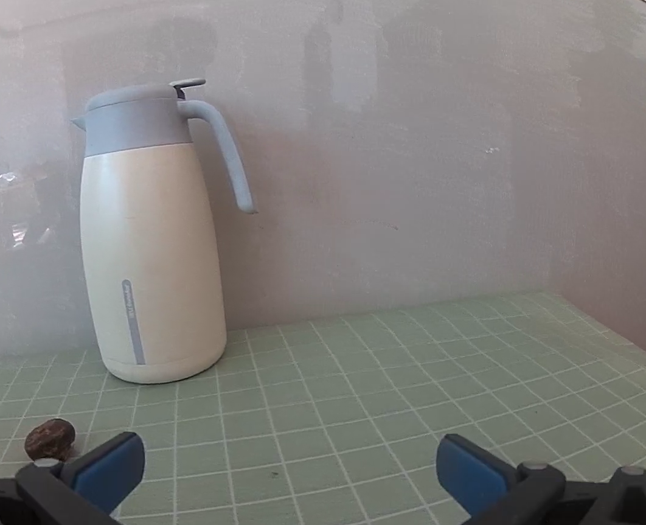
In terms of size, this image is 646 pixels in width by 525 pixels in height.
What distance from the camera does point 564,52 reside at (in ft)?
1.796

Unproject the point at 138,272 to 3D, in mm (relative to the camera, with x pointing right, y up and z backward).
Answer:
(-151, -6, -350)

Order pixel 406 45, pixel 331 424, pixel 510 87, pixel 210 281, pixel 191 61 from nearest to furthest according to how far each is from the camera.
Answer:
pixel 331 424 < pixel 210 281 < pixel 191 61 < pixel 406 45 < pixel 510 87

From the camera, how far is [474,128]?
0.535 m

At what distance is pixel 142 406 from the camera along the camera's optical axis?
0.341 metres

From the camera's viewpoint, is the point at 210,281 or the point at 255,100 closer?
the point at 210,281

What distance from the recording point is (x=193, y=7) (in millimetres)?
428

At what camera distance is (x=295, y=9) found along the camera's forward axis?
455 millimetres

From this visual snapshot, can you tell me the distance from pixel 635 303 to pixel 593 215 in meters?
0.217

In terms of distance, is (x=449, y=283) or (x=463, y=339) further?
(x=449, y=283)

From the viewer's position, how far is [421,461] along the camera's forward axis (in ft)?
0.889

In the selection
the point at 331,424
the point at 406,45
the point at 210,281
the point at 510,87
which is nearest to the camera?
the point at 331,424

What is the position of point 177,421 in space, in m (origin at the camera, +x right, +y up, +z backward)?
(-0.112, -0.120, -0.319)

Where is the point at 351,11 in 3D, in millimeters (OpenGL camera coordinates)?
(37, 294, -469)

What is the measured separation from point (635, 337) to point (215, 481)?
0.804m

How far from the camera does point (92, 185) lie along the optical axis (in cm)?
34.8

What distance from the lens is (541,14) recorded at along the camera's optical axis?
0.527 metres

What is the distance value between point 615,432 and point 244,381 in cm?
31.2

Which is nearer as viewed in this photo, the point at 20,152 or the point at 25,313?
the point at 20,152

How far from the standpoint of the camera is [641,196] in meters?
0.639

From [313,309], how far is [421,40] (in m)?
0.354

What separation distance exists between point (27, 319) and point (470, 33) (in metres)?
0.645

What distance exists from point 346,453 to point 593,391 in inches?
9.09
